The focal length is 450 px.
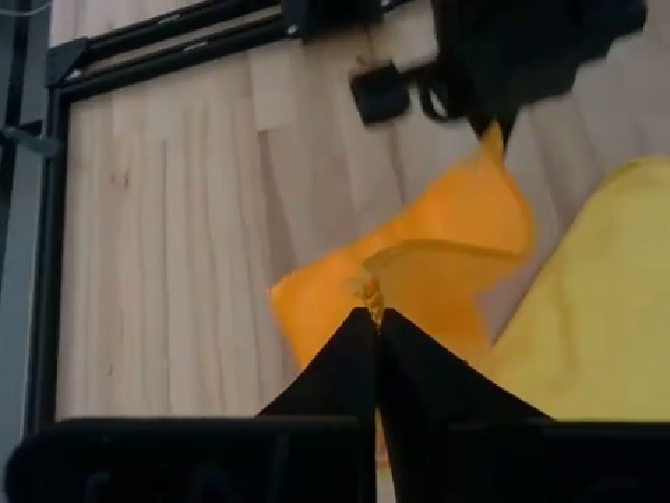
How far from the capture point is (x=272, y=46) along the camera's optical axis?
53.4 centimetres

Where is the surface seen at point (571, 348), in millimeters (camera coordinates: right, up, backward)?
(190, -78, -358)

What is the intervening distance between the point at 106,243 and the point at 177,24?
11.10 inches

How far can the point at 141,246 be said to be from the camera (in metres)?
0.489

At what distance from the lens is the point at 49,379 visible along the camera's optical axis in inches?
17.82

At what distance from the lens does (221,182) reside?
19.42 inches

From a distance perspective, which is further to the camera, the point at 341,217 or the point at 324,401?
the point at 341,217

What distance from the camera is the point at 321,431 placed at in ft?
0.114

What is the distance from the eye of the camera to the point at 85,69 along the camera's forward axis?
1.879 ft

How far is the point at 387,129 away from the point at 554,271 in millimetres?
214

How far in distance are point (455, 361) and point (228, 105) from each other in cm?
50.5

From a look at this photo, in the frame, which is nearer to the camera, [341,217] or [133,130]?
[341,217]

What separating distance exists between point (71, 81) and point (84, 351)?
0.337m

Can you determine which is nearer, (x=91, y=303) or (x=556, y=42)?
(x=556, y=42)

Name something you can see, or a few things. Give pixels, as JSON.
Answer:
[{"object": "orange towel", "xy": [369, 291]}]

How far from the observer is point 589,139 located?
1.375 ft

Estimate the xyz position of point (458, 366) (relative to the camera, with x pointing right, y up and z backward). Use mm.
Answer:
(20, -19, -74)

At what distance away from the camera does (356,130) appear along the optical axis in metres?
0.475
